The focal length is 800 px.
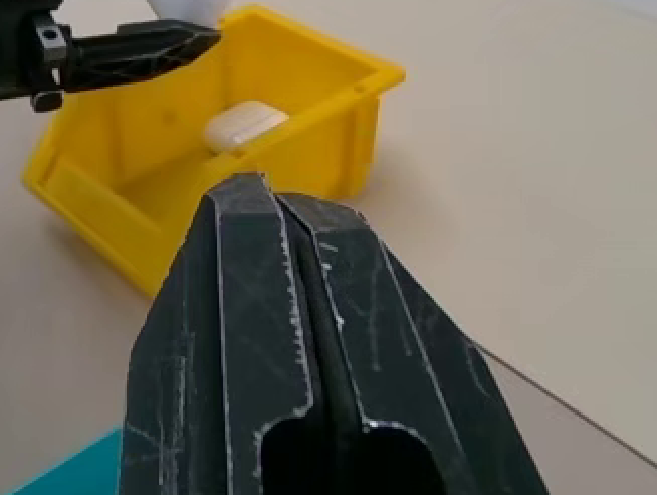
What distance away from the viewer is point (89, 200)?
14.61 inches

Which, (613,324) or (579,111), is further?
(579,111)

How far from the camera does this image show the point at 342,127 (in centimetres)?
39.5

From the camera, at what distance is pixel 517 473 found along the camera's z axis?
6.4 centimetres

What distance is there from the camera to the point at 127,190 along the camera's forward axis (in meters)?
0.429

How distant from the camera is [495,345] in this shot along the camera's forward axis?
15.00 inches

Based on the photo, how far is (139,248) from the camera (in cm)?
35.2

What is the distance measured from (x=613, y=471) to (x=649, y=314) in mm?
95

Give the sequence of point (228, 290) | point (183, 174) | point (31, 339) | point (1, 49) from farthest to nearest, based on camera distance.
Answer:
point (183, 174) → point (31, 339) → point (1, 49) → point (228, 290)

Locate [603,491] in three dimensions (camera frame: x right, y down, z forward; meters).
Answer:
(0.103, 0.092, 0.330)

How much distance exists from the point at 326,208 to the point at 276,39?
37.2 cm

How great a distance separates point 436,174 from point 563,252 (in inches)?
3.14

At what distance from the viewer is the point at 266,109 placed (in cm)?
45.5

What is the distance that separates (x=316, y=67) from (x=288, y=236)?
1.204 feet

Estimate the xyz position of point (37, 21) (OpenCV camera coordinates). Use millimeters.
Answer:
(-111, -86, 286)

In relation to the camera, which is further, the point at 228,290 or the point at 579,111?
the point at 579,111

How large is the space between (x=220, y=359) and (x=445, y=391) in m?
0.018

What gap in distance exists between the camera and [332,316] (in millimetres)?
69

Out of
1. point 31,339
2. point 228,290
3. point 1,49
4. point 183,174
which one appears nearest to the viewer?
point 228,290

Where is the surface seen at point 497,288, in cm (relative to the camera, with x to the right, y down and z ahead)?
(8.0, 1.9, 40.5)

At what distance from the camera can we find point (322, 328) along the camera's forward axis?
0.223 ft

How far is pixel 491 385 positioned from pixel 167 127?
0.387 metres

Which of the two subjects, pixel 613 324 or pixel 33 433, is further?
pixel 613 324
